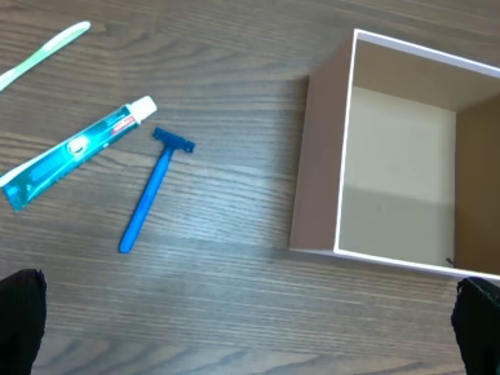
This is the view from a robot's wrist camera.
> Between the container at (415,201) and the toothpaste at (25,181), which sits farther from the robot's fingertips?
container
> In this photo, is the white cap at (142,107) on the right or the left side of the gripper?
left
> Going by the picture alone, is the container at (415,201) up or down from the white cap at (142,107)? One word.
down
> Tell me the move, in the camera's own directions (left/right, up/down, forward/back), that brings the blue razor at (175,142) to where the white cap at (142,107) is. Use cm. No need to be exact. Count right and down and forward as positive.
-3, -3, -1
